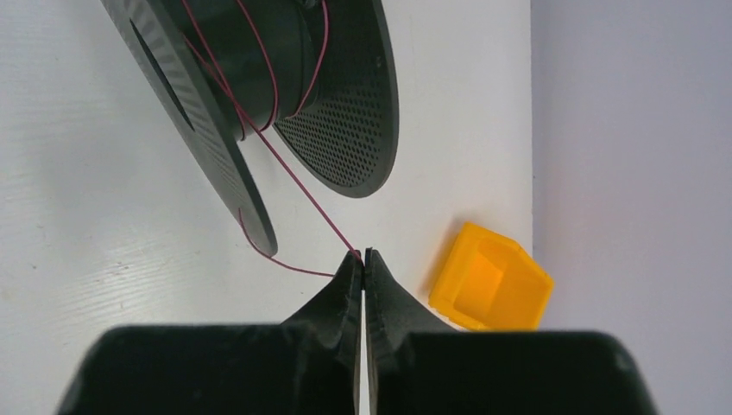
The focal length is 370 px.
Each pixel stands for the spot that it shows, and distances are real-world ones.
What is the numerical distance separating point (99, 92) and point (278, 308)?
23.4cm

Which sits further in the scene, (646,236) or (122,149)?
(646,236)

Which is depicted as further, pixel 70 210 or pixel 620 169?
pixel 620 169

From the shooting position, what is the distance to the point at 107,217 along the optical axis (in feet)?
0.904

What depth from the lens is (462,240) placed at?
481 millimetres

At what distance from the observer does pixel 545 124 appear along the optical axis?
1.949ft

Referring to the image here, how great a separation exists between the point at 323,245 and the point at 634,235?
448 millimetres

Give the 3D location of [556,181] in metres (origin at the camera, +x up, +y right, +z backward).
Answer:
(0.047, 0.307, -0.600)

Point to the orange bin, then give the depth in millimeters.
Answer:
(489, 281), 566 millimeters

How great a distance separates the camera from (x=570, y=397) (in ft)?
0.096

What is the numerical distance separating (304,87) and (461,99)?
0.363 m

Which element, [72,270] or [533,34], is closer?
[72,270]

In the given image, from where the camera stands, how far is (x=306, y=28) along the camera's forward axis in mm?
156

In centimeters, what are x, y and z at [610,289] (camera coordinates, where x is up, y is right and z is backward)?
(-12.0, 37.5, -56.8)

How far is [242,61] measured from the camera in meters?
0.154

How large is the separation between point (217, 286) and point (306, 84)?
228mm

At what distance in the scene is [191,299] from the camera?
12.56 inches

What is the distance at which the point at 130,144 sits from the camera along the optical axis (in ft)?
0.914
